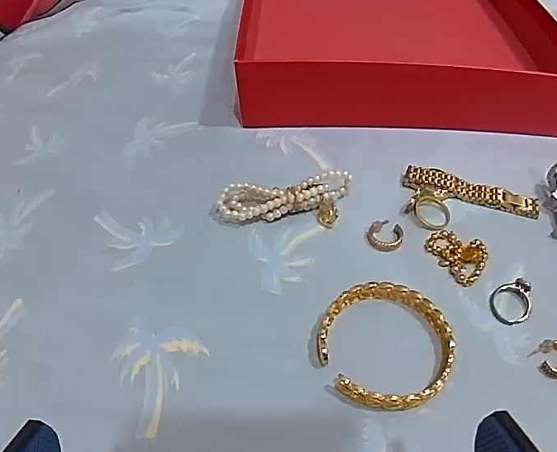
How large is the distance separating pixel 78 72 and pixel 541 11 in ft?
1.275

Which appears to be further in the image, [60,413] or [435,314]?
[435,314]

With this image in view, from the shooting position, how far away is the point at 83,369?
0.671 feet

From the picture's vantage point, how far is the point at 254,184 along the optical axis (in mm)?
284

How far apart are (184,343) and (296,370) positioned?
5.0 centimetres

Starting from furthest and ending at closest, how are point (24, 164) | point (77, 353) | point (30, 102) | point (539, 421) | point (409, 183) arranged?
point (30, 102) > point (24, 164) > point (409, 183) > point (77, 353) > point (539, 421)

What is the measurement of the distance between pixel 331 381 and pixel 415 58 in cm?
27.9

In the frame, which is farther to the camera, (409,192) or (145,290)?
(409,192)

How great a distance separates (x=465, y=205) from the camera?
0.267m

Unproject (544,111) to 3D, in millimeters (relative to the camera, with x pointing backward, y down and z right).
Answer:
(-296, -78, 173)

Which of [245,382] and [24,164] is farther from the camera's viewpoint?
[24,164]

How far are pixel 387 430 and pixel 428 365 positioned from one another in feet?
0.113

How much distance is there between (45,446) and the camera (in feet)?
0.315

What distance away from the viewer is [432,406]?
18.8 cm

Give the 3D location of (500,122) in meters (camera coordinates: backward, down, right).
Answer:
(-0.306, -0.069, 0.144)

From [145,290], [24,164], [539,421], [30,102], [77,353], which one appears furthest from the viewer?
[30,102]

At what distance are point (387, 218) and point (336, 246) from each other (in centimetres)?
3.3

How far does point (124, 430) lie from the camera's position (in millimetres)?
185

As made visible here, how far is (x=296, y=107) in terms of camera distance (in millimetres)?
308

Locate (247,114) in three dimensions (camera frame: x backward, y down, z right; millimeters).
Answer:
(-313, -70, -19)

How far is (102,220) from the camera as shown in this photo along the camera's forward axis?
269 millimetres

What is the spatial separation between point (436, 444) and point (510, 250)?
0.114 m

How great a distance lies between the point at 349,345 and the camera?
0.687 ft
